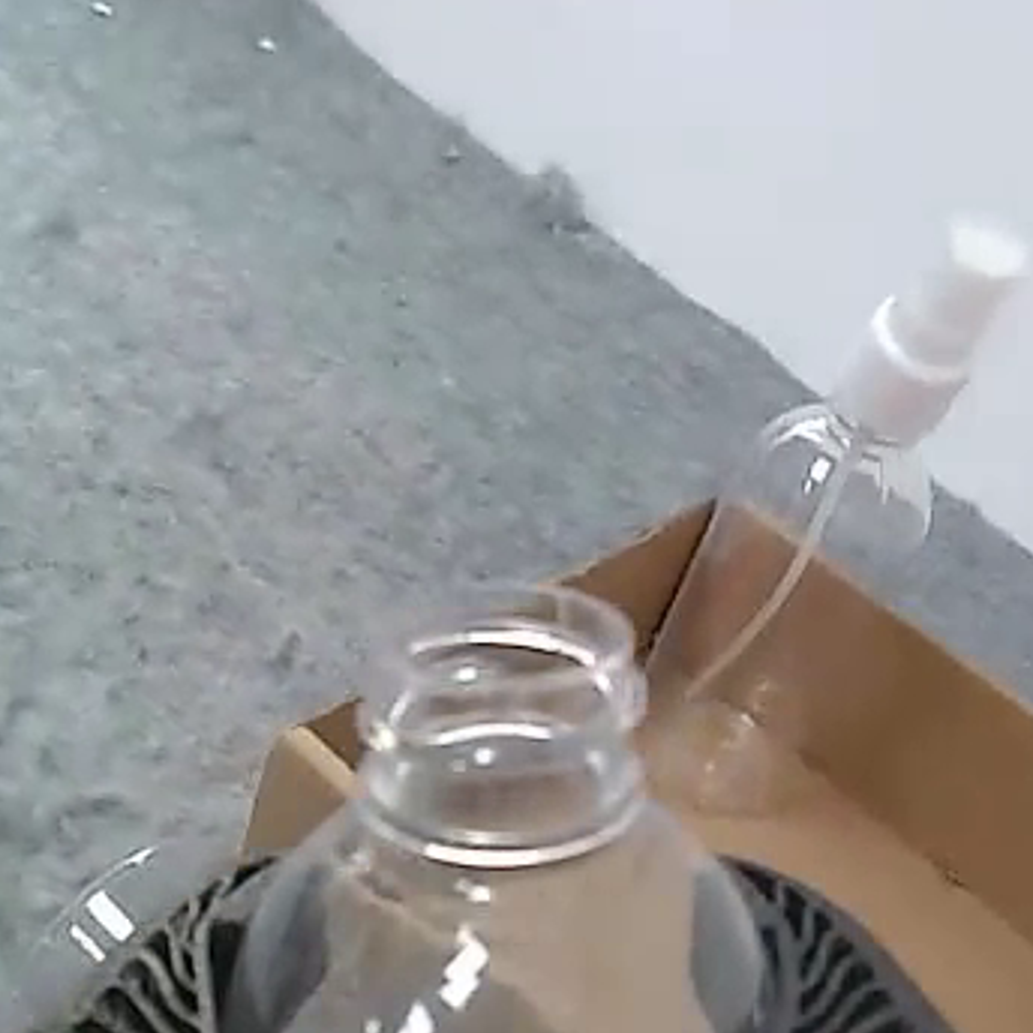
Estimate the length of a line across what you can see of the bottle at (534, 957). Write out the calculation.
Real size ~ 4.2 cm
Edge pixels: (241, 957), (761, 957)
Size in pixels = 761 - 241 = 520 px
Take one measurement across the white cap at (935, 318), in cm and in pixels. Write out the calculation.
Real size ~ 4.4 cm
Edge pixels: (872, 430), (990, 224)
Size in pixels = sqrt((990 - 872)**2 + (430 - 224)**2) = 237 px
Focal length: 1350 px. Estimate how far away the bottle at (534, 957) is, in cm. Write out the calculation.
Depth = focal length * real size / size in pixels = 1350 * 4.2 / 520 = 10.9 cm
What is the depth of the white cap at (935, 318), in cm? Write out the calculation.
Depth = focal length * real size / size in pixels = 1350 * 4.4 / 237 = 25.1 cm
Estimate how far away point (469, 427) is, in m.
0.42
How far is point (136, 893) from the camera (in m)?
0.26
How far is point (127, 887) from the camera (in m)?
0.26
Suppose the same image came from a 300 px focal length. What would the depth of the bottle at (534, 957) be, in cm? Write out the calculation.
Depth = focal length * real size / size in pixels = 300 * 4.2 / 520 = 2.4 cm
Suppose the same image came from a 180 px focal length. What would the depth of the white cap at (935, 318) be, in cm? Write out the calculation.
Depth = focal length * real size / size in pixels = 180 * 4.4 / 237 = 3.3 cm
